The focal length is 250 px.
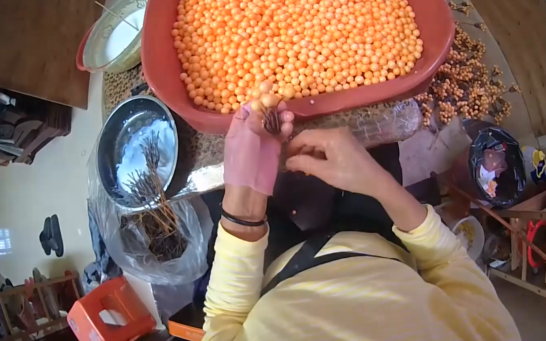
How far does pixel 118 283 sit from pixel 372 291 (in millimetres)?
1126

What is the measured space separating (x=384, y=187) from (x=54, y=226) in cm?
169.3

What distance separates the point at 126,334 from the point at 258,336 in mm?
1000

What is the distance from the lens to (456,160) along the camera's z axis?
72.9 centimetres

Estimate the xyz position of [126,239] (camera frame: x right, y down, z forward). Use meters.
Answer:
(-0.521, 0.235, 0.750)

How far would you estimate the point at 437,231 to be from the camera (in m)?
0.286

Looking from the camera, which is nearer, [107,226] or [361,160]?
[361,160]

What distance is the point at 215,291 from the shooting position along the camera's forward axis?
0.308 m

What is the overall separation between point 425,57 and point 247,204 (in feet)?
1.212

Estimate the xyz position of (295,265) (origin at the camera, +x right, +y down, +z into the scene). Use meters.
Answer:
(0.034, 0.138, 0.345)

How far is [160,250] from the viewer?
823mm

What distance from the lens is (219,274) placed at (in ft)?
1.017

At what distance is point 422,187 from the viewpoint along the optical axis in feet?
2.587

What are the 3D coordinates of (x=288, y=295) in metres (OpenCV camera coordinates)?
(0.019, 0.148, 0.270)

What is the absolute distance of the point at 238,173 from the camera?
0.282 metres

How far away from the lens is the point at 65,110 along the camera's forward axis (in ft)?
3.432

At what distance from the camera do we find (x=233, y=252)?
298mm

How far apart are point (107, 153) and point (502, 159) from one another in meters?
1.056

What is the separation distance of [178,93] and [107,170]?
0.223m
